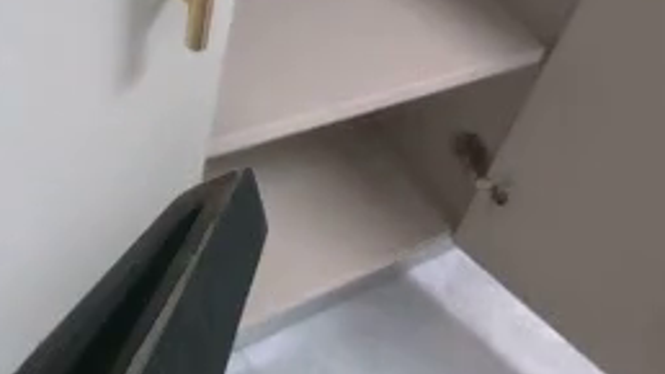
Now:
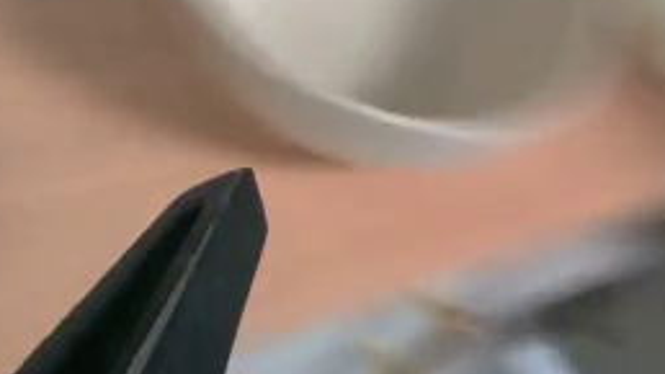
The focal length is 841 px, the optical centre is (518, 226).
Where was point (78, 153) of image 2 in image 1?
out of view
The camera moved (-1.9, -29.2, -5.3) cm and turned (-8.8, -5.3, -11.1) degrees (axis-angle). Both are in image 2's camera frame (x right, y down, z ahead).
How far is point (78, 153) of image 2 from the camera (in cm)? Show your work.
Same point in image 1: out of view, so can't triangulate
Depth by eye ≈ 23.2 cm
